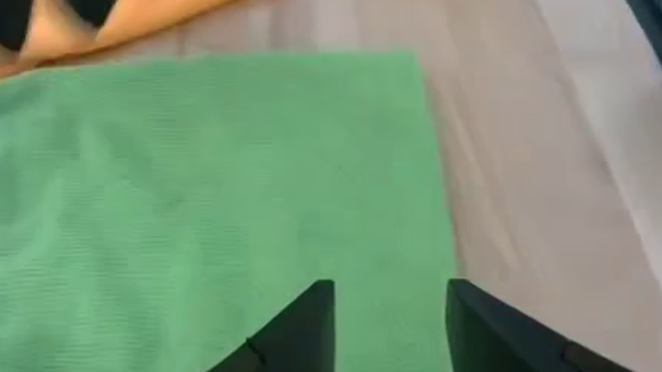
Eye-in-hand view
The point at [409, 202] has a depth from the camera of 19.9 centimetres.
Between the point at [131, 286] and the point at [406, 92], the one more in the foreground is the point at [131, 286].
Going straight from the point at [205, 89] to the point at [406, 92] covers 9.5 centimetres.
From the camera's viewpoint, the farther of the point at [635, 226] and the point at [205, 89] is the point at [205, 89].
